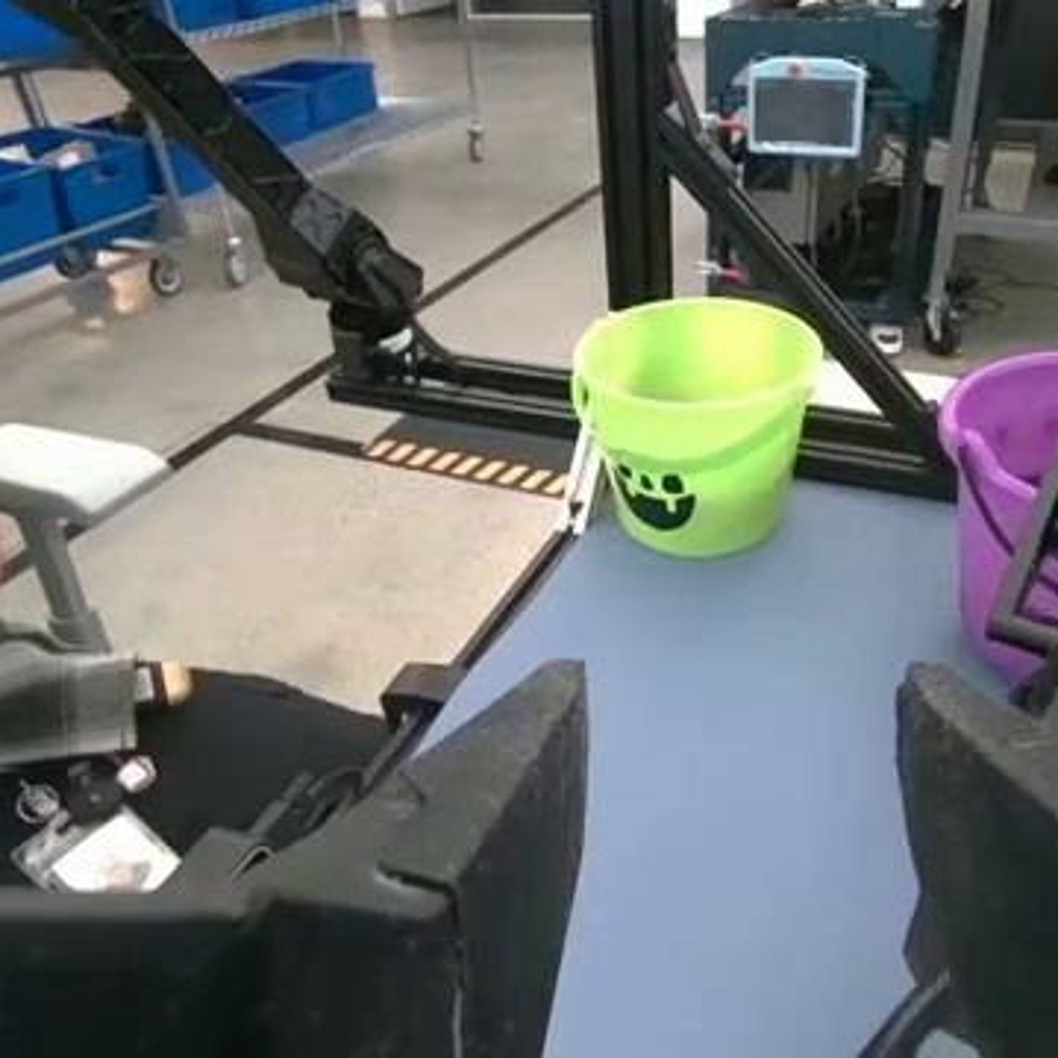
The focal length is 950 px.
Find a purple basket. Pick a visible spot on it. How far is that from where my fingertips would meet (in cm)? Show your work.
Where the fingertips would meet: at (753, 696), depth ≈ 10.9 cm
Purple basket: at (1024, 401), depth ≈ 50.4 cm
Ahead = object depth − fingertip depth = 50.4 − 10.9 = 39.5 cm
Right of the fingertips ≈ 18.3 cm
Down from the fingertips ≈ -8.9 cm
Distance = √(ahead² + right² + down²) = √(39.5² + 18.3² + (-8.9)²) = 44.4 cm
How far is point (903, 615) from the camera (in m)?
0.538
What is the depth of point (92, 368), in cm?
287.2
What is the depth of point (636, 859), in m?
0.414
